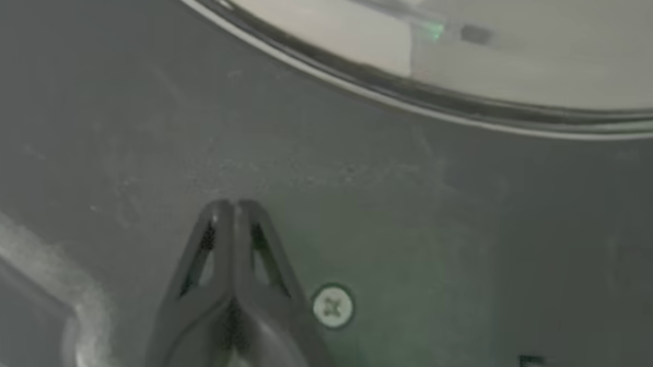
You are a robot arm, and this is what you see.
Input: Measure how far the surface at x=319, y=144 and the surface at x=203, y=131 are from each other. (Unit: mm) A rough figure will do. Return JSON.
Output: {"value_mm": 26}
Input: does the camera sit more than 90mm from the surface at x=106, y=74
Return JSON.
Output: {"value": true}
Input: What distance separates the surface at x=181, y=57 from the camera (mm)? A rough figure will do. Return JSON.
Output: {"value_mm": 118}
Input: what is distance of the surface at x=25, y=2 to the camera
(Unit: mm) A rough figure will do. Return JSON.
Output: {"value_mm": 114}
Input: Between the surface at x=106, y=74 and the surface at x=25, y=2, what's the distance (mm)? A rough figure will do. Return JSON.
Output: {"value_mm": 27}
